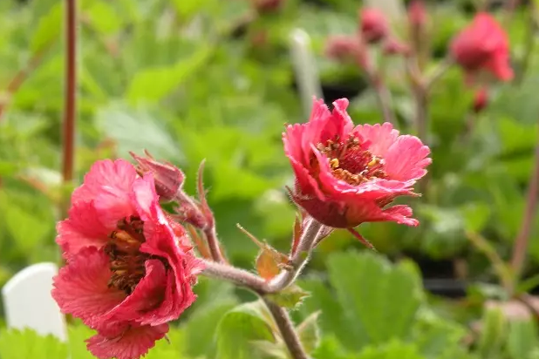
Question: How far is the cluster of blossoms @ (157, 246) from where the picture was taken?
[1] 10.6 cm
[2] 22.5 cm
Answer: 2

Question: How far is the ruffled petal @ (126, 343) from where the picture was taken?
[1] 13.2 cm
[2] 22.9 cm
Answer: 2

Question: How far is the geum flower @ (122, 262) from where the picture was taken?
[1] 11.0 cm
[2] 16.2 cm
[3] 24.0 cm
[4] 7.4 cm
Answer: 3

